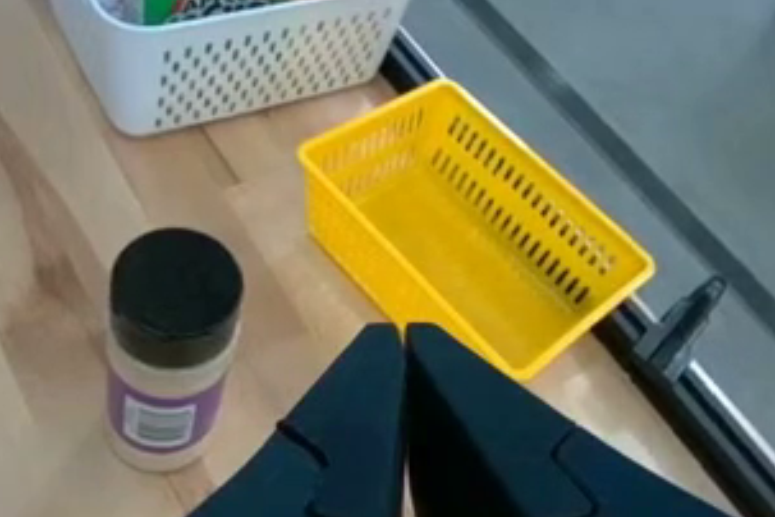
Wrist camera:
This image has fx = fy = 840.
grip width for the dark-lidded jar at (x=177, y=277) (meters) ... 0.043
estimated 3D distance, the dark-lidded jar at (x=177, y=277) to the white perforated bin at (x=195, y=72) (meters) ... 0.174
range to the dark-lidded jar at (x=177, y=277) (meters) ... 0.281
